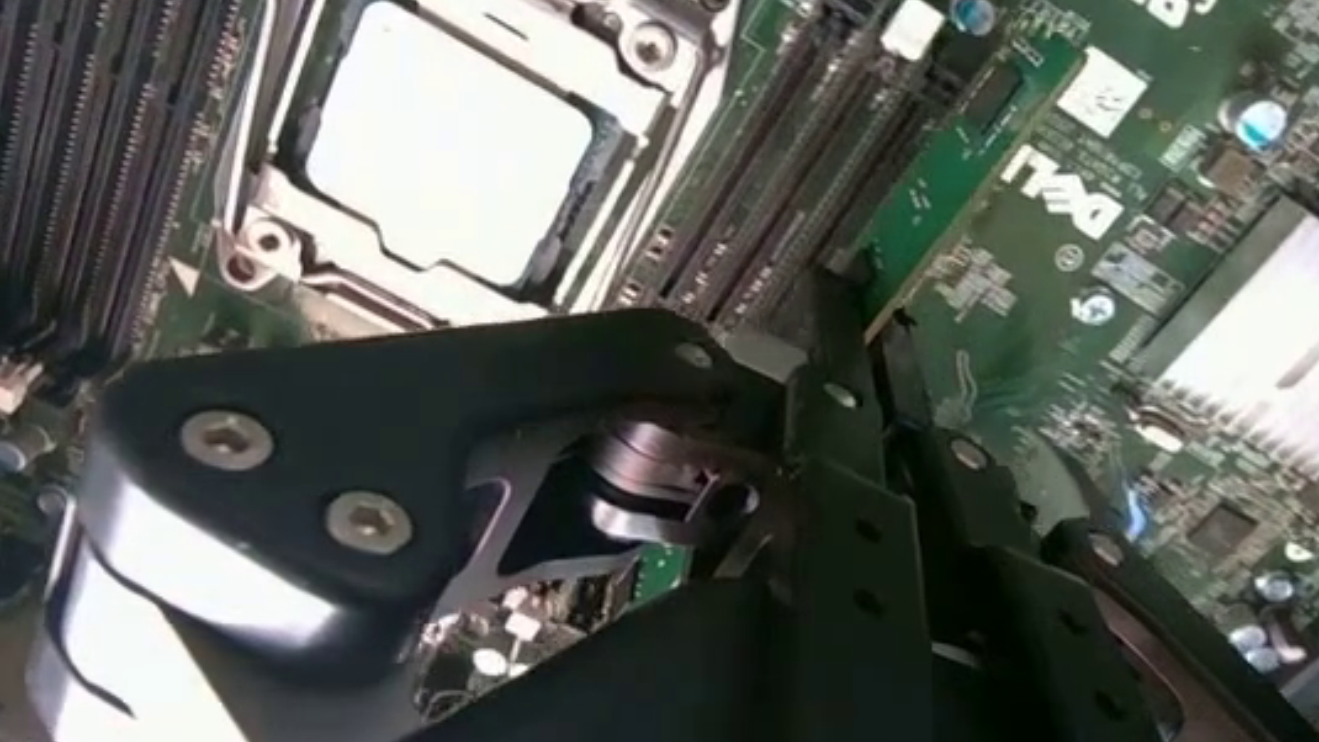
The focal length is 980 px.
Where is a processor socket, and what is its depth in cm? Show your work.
Location: (469, 126)
Opposite edges: (257, 37), (665, 206)
Span in pixels = √((665 - 257)² + (206 - 37)²) = 442 px
True span ≈ 7.7 cm
Depth = focal length × true span / span in pixels = 980 × 7.7 / 442 = 17.1 cm
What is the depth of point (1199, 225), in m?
0.185
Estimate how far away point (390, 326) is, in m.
0.196
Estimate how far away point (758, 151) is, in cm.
17.8
